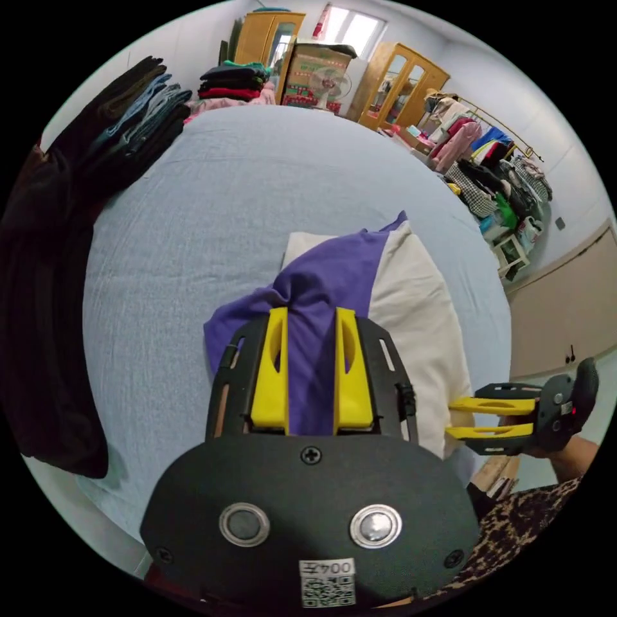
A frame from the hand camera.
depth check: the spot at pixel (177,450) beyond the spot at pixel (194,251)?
No.
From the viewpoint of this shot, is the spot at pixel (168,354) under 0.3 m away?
Yes.
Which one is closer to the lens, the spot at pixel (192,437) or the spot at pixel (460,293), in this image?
spot at pixel (192,437)
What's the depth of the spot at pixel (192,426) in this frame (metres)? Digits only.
0.13
